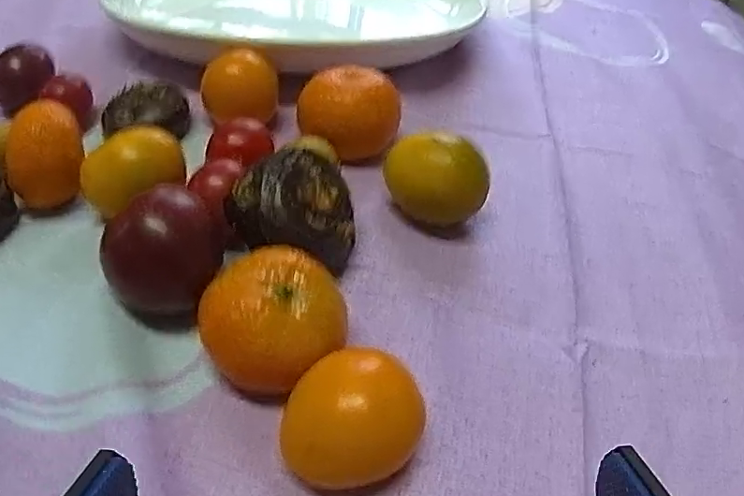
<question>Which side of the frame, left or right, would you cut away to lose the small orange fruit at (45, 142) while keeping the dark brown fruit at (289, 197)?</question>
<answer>left</answer>
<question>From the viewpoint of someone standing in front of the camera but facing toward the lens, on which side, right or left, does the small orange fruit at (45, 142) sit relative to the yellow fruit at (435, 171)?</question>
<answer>right</answer>
